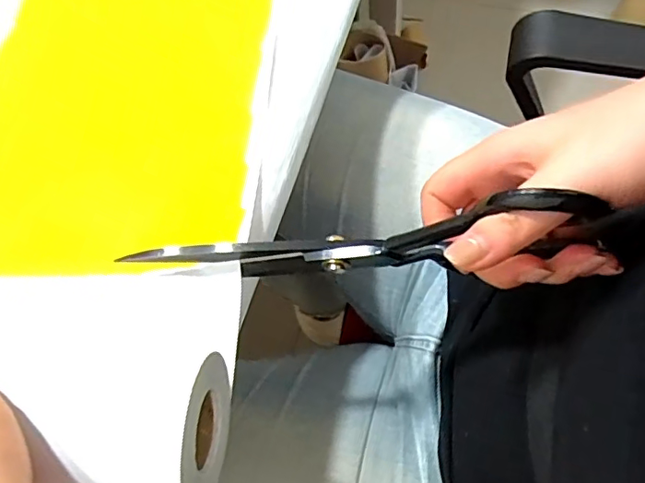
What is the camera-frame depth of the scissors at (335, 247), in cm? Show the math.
Opposite edges: (115, 259), (595, 195)
Real size parallel to the image plane ≈ 25.2 cm
Size in the image = √((595 - 115)² + (259 - 195)²) = 484 px
Focal length ≈ 540 px
Distance = focal length · real size / size in the image = 540 · 25.2 / 484 = 28.1 cm
